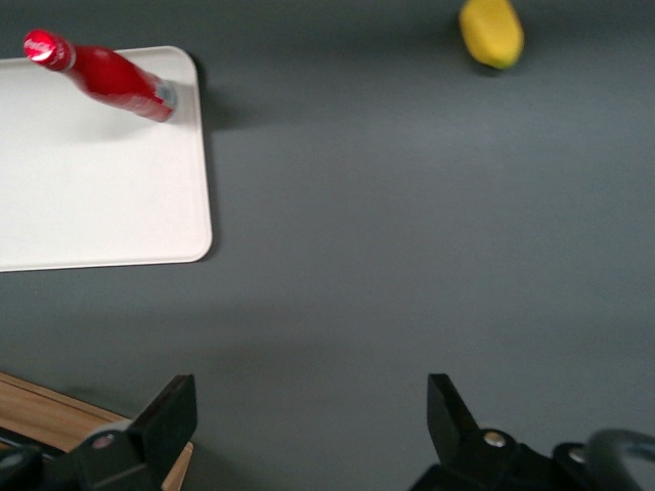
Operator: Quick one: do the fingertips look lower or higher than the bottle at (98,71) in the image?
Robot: lower
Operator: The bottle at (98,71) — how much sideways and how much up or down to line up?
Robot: 0.20 metres left, 0.19 metres up
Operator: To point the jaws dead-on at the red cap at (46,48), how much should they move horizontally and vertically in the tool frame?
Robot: 0.22 metres left, 0.19 metres up
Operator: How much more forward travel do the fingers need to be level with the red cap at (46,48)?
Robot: around 0.18 metres
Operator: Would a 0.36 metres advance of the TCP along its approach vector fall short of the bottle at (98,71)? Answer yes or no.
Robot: no
